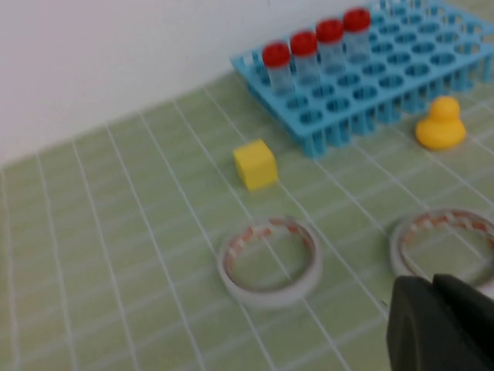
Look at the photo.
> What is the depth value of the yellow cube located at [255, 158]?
It's roughly 20.4 inches from the lens.
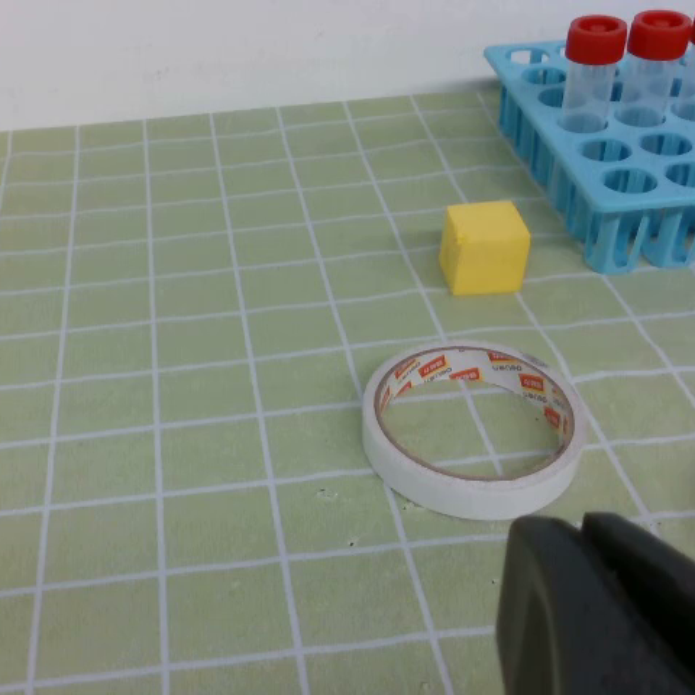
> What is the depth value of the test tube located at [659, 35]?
It's roughly 19.4 inches from the lens.
